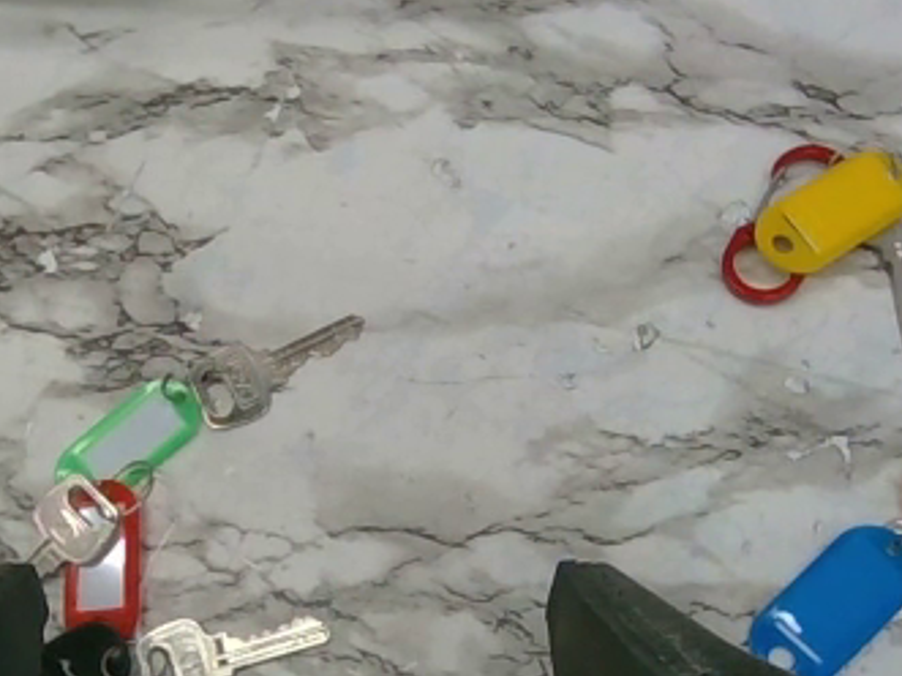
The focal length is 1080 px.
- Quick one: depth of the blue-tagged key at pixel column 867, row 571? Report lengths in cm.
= 26.1
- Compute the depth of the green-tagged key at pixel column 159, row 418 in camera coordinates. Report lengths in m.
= 0.314
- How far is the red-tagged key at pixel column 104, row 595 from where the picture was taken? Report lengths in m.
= 0.297
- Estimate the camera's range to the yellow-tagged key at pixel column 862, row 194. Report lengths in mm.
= 287
